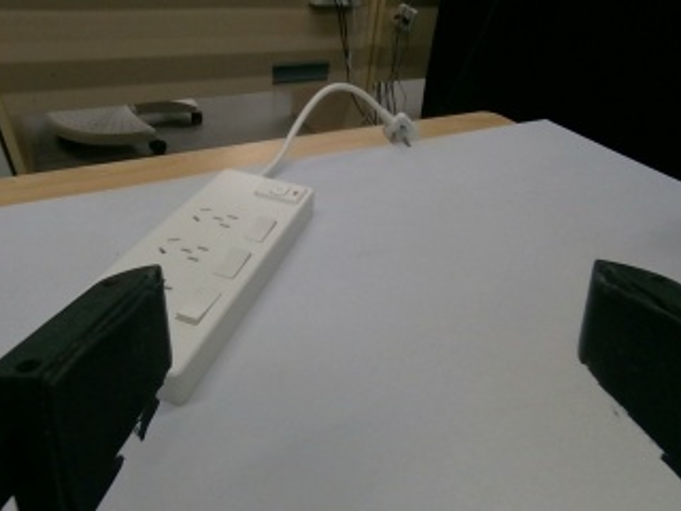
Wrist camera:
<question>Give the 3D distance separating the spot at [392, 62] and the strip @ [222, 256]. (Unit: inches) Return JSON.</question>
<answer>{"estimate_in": 62.1}</answer>
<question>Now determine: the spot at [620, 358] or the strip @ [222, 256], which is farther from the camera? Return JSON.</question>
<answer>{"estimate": "strip @ [222, 256]"}</answer>
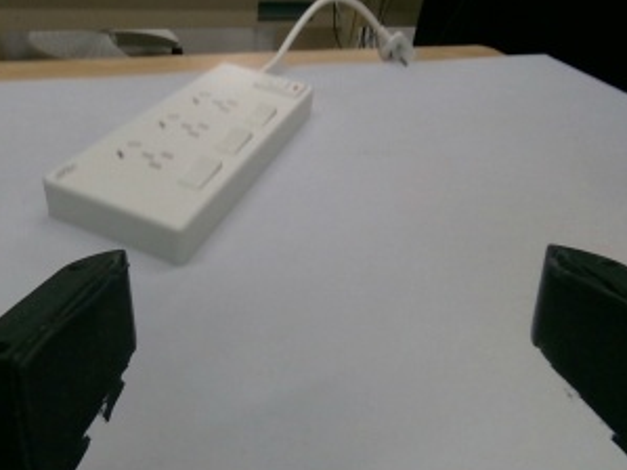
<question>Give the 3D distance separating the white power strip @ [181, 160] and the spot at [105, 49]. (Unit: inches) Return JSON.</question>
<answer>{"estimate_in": 65.6}</answer>
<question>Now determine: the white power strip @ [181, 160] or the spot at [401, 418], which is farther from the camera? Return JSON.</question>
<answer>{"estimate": "white power strip @ [181, 160]"}</answer>
